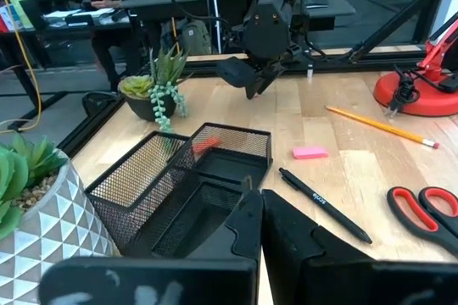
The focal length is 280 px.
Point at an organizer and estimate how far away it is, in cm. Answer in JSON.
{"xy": [149, 197], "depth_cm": 23.6}
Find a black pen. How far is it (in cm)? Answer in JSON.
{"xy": [292, 180], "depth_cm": 35.5}
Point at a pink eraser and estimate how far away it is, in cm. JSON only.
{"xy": [304, 152], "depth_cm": 40.0}
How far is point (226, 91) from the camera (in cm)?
60.8
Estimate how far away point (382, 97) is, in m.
0.490
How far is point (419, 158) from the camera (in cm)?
37.5
